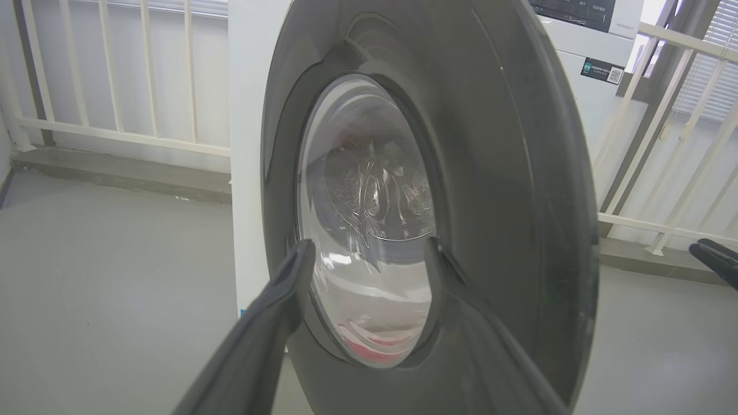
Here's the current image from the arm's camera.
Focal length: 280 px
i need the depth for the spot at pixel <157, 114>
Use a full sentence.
The estimated depth of the spot at pixel <157, 114> from the camera is 1264 mm.
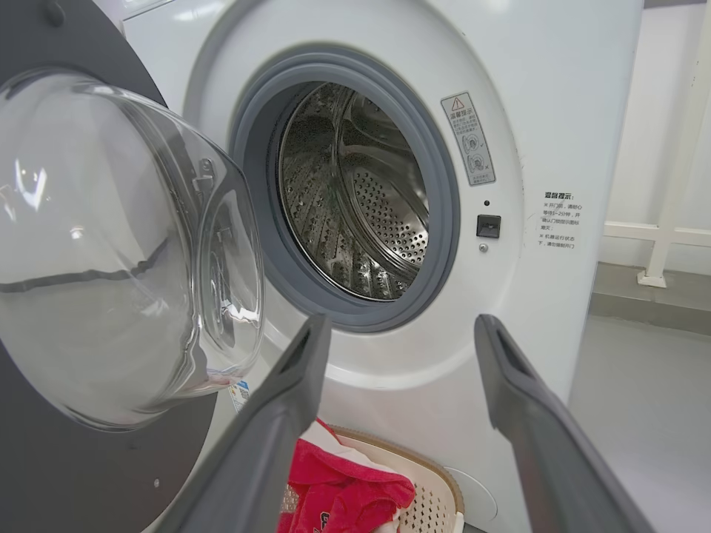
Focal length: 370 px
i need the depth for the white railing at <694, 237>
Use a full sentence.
The estimated depth of the white railing at <694, 237> from the camera is 848 mm.
